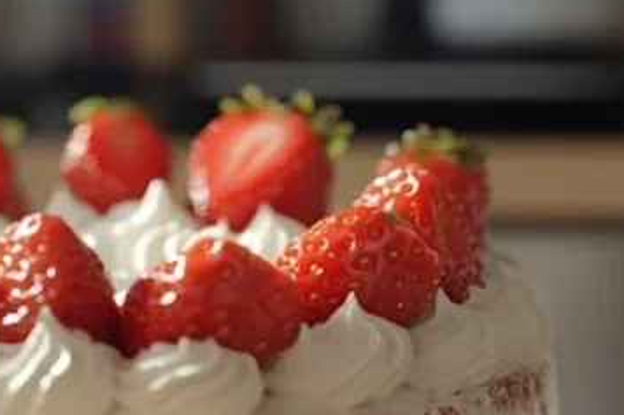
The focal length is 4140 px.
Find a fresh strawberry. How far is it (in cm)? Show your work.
Position in the image: (212, 302)
Opposite edges: (123, 302), (300, 303)
Apparent size = √((300 - 123)² + (303 - 302)²) = 177 px
Real size ≈ 4.1 cm
Distance from the camera = focal length × real size / apparent size = 4140 × 4.1 / 177 = 95.9 cm
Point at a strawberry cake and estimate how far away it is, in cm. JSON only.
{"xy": [92, 407], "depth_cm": 95.6}
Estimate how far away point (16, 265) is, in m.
0.966
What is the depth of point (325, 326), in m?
0.968
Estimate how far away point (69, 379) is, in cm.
95.2
